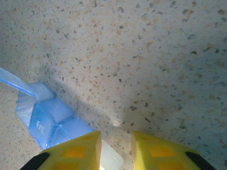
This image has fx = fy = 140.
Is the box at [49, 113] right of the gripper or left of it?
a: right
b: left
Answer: b
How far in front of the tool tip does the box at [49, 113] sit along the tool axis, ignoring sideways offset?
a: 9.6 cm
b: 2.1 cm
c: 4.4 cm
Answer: b
